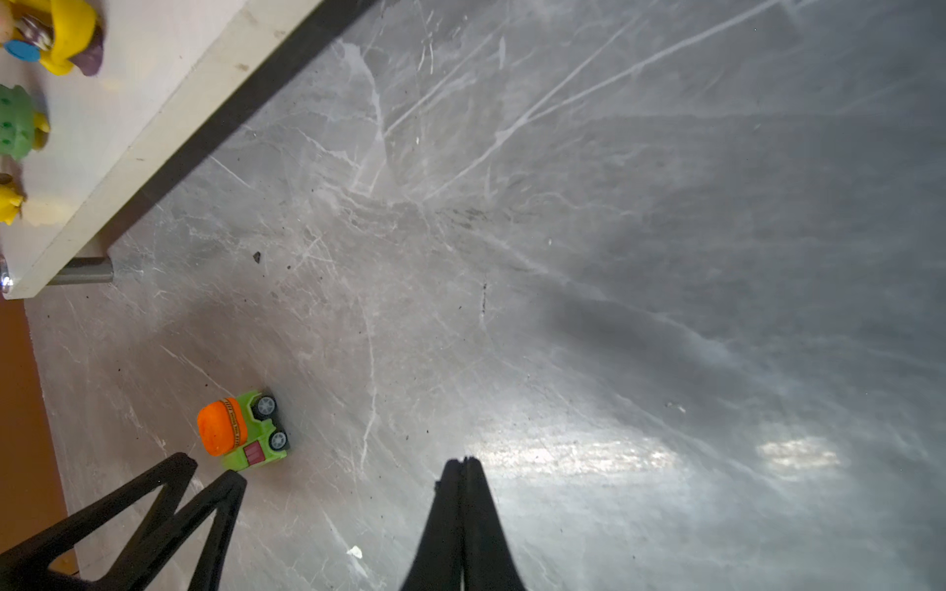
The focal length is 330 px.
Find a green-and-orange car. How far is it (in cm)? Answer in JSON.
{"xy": [244, 436], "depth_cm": 20.6}
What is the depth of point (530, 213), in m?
0.134
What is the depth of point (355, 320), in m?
0.185
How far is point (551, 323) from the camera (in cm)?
13.4
